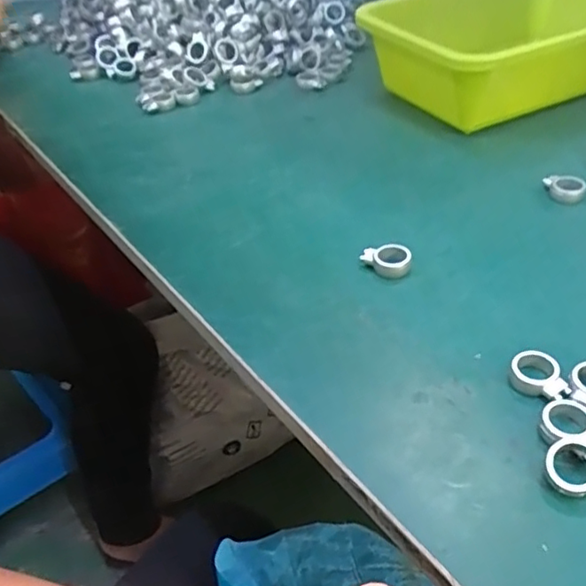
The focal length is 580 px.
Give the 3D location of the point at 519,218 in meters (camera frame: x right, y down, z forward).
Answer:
(0.172, -0.056, 0.436)

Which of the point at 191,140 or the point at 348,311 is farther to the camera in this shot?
the point at 191,140

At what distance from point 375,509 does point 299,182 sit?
1.041ft

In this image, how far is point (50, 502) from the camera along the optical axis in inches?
40.87

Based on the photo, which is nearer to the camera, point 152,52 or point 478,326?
point 478,326

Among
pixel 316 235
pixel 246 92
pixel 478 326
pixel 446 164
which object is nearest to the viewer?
pixel 478 326

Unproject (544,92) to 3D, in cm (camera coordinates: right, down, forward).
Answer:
(23.5, -18.5, 54.3)

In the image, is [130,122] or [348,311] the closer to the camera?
[348,311]

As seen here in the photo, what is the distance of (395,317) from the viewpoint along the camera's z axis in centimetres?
35.8

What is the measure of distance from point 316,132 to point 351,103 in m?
0.073

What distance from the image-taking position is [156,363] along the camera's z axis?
0.886 meters

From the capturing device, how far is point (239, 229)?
1.494ft

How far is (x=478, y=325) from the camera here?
34.4 centimetres

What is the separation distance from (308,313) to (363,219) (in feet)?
0.370

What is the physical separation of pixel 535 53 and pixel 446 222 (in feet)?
0.598

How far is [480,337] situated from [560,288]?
7.5 cm

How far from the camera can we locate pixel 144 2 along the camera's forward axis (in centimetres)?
72.7

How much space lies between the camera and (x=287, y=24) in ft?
2.436

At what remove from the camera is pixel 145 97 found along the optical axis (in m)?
0.638

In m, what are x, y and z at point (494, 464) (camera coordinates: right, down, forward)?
(0.100, 0.085, 0.274)

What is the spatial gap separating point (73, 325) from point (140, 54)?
337 mm

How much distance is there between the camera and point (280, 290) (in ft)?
1.285

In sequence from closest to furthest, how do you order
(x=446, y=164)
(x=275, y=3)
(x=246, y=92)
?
(x=446, y=164), (x=246, y=92), (x=275, y=3)
